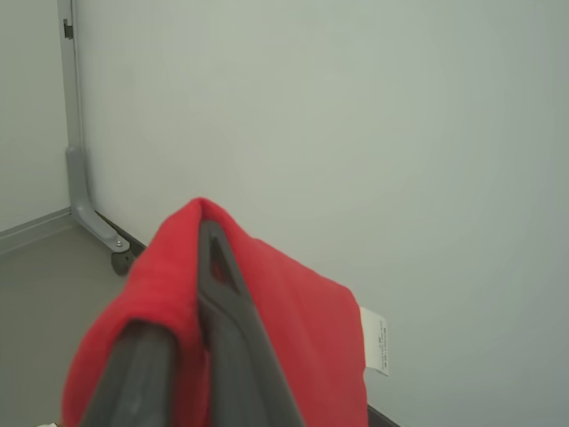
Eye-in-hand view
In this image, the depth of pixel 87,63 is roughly 81.6cm.
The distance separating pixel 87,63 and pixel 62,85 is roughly 10.2cm.
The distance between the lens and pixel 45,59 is 70.0cm.
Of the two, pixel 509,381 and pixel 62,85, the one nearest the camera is pixel 509,381.
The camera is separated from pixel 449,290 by 52.3cm.
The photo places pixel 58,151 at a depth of 78.8cm.
